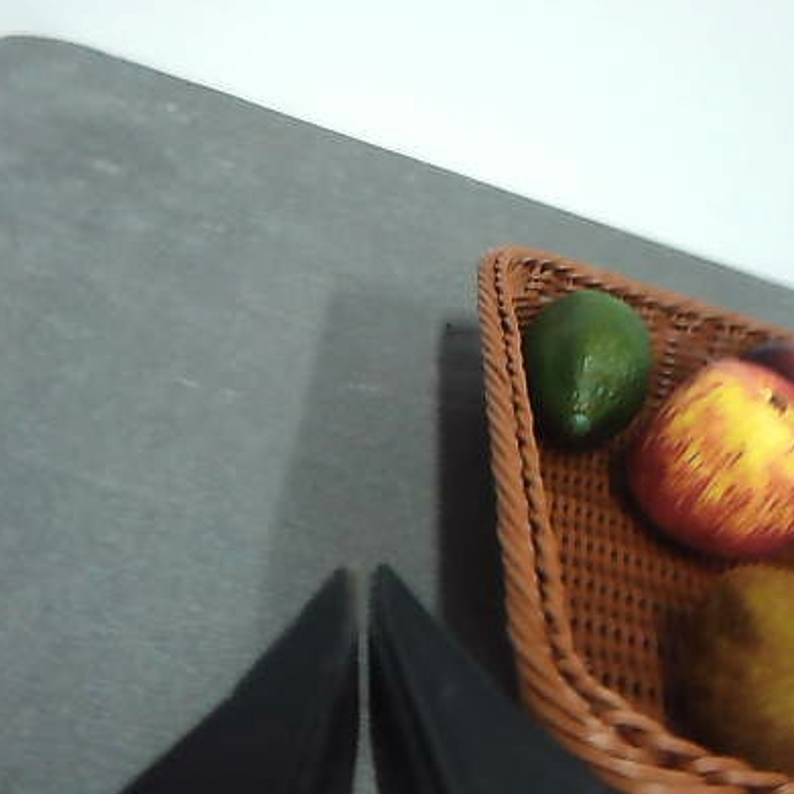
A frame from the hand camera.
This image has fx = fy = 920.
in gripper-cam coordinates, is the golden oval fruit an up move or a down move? down
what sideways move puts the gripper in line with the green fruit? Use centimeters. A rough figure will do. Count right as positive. 9
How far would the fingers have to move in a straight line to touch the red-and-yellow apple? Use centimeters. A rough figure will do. 24
